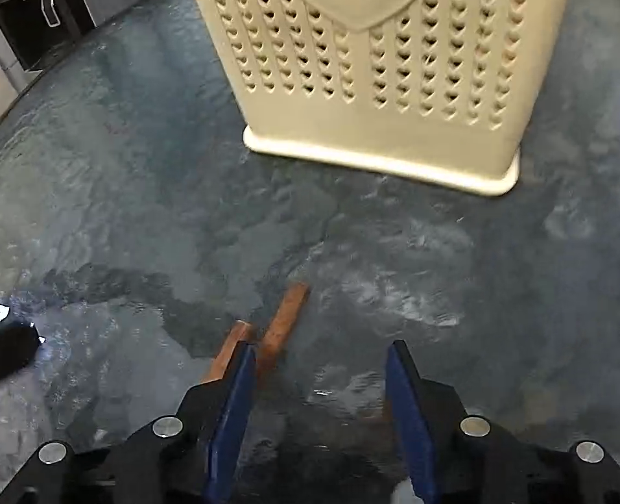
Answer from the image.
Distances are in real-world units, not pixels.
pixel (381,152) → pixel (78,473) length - 0.160 m
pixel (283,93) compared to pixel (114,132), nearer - pixel (283,93)
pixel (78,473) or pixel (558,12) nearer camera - pixel (78,473)
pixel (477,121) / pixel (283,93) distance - 0.080 m
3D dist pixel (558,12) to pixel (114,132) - 0.248 m
